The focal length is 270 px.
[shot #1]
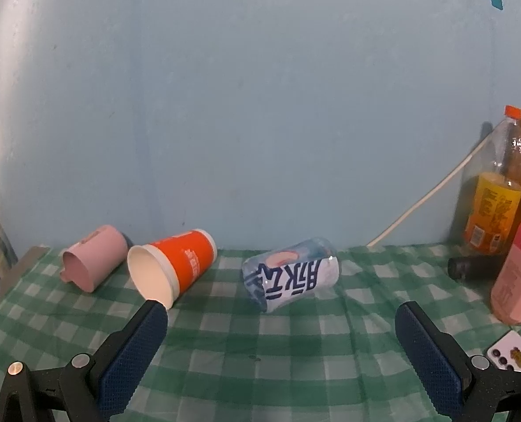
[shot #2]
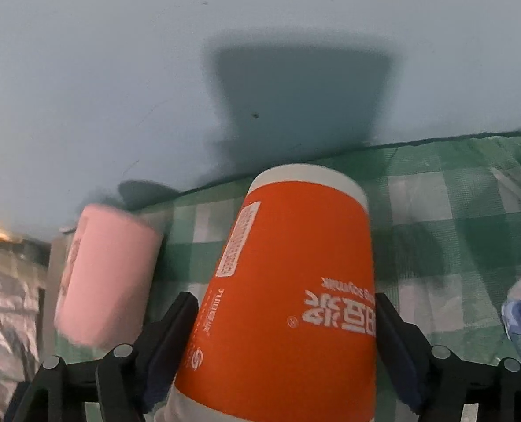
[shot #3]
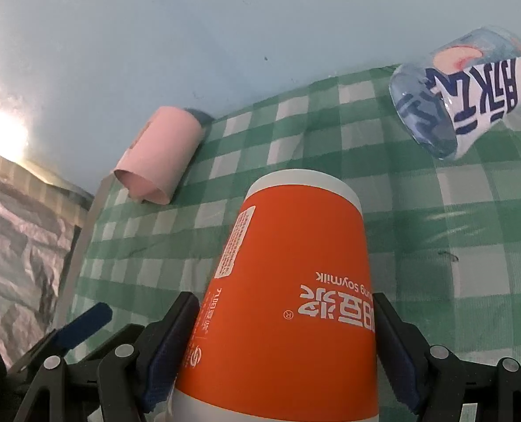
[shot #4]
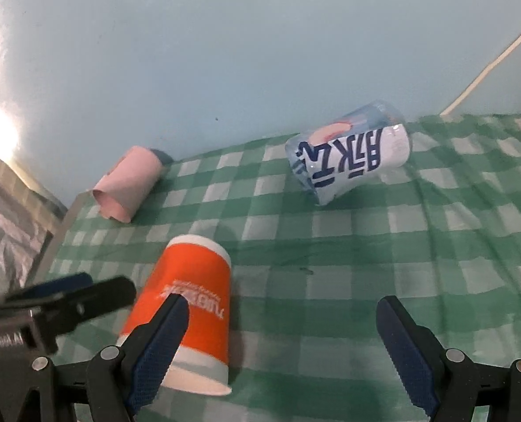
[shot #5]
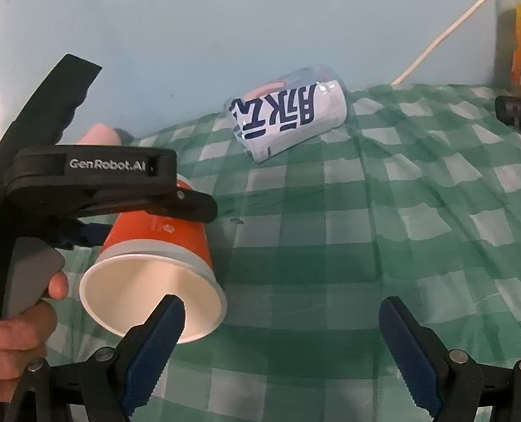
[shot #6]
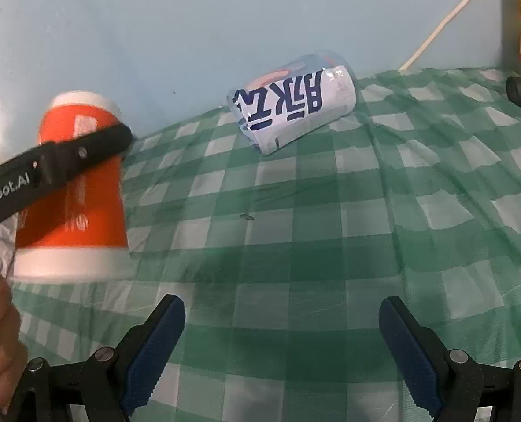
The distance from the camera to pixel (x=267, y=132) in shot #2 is 0.155 m.
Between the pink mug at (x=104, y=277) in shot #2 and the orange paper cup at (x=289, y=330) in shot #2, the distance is 0.144 m.
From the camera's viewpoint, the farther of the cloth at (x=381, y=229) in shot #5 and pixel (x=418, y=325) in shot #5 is the cloth at (x=381, y=229) in shot #5.
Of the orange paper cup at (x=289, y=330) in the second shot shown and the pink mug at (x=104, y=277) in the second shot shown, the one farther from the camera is the pink mug.
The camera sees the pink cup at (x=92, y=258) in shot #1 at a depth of 0.336 m.
